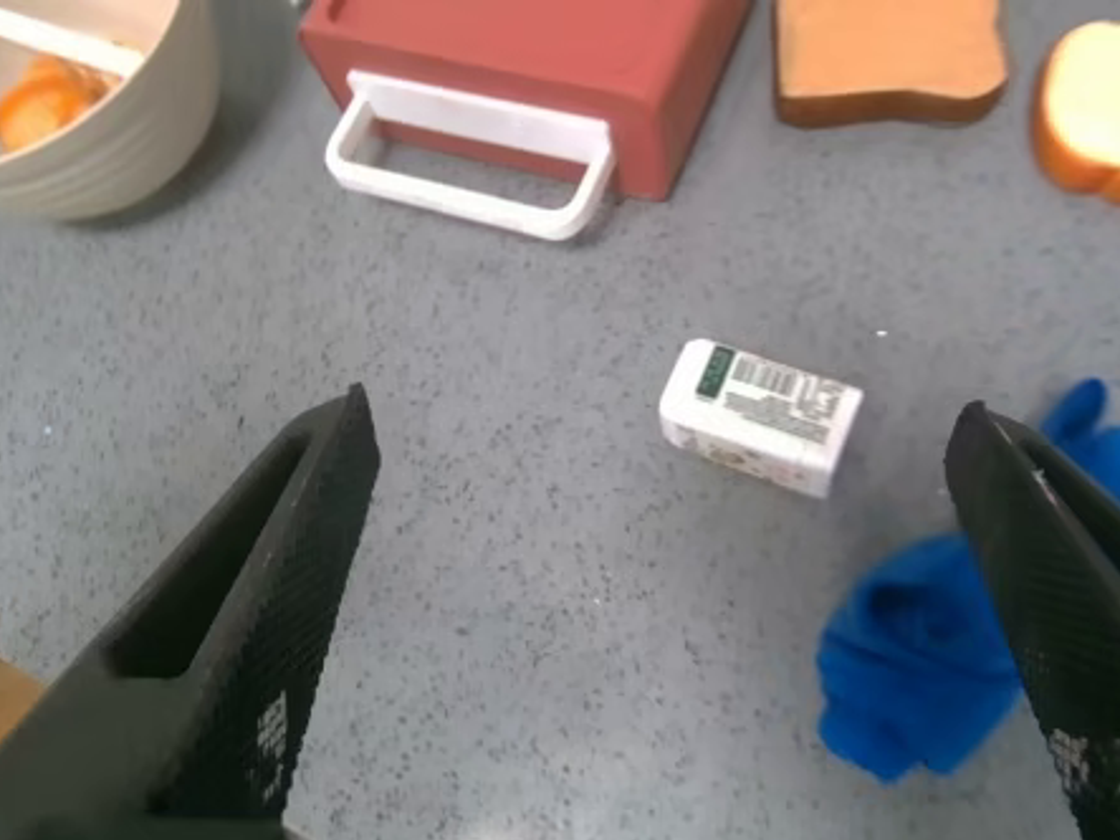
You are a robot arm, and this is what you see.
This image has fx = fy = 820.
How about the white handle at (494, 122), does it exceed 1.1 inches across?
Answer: yes
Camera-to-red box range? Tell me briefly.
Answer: Roughly 14.9 inches from the viewpoint.
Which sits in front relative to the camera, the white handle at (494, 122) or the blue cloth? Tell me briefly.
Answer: The blue cloth, I think.
